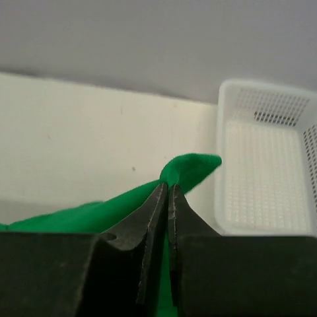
Is the surface at (153, 88) set back farther from the camera than the surface at (236, 174)? (yes/no)
Yes.
Which is nearest the camera out of the surface at (202, 259) and the surface at (15, 137)?
The surface at (202, 259).
quick check: the surface at (166, 64) or the surface at (25, 75) closer to cam?
The surface at (166, 64).
the depth at the surface at (137, 110)?
25.5 in.
